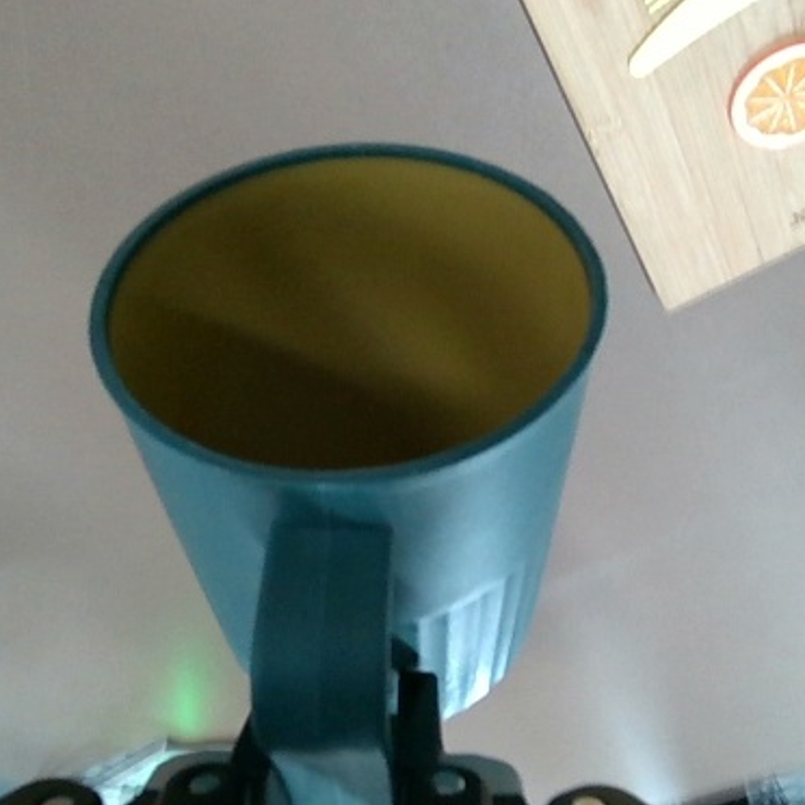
Find the depth of the cup.
(A) 72 cm (B) 35 cm (C) 17 cm
(C) 17 cm
What is the maximum extent of the cup?
(A) 38 cm (B) 6 cm (C) 11 cm (D) 20 cm
(C) 11 cm
